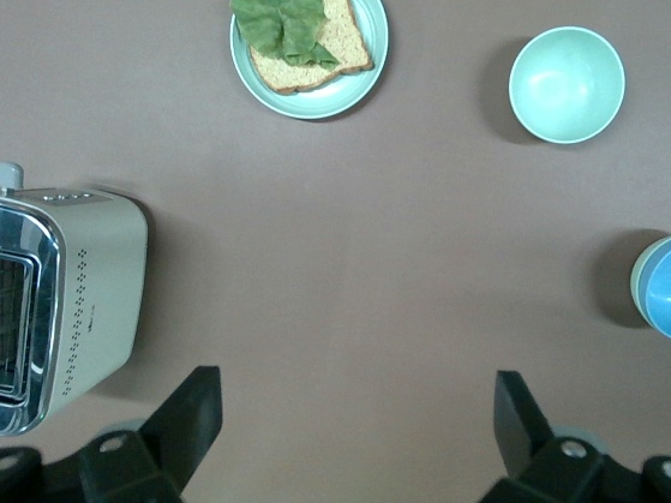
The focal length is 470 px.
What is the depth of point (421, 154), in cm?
61.2
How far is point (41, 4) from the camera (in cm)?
60.8
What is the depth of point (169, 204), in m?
0.632
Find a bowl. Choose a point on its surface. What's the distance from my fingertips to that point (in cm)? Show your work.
Where the fingertips would meet: at (358, 395), depth: about 16.4 cm
Bowl: at (567, 77), depth: about 58.2 cm
Ahead = object depth - fingertip depth = 58.2 - 16.4 = 41.8 cm
Right of the fingertips: about 23.6 cm
Down from the fingertips: about -24.1 cm
Distance = sqrt(ahead^2 + right^2 + down^2) = sqrt(41.8^2 + 23.6^2 + (-24.1)^2) = 53.7 cm
